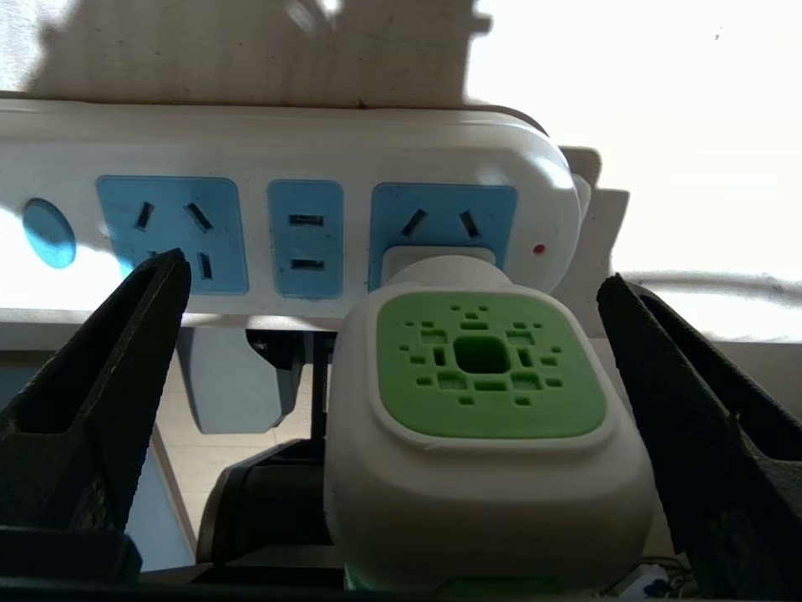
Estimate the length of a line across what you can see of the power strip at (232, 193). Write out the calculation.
True span ≈ 6.1 cm
Opposite edges: (230, 314), (235, 108)
Apparent span = √((235 − 230)² + (314 − 108)²) = 206 px
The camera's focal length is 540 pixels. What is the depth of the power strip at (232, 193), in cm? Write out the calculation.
Depth = focal length × true span / apparent span = 540 × 6.1 / 206 = 16.0 cm
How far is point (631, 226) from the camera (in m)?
0.188
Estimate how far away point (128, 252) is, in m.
0.158
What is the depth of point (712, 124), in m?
0.165
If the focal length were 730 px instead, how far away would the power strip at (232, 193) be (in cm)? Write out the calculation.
Depth = focal length × true span / apparent span = 730 × 6.1 / 206 = 21.6 cm
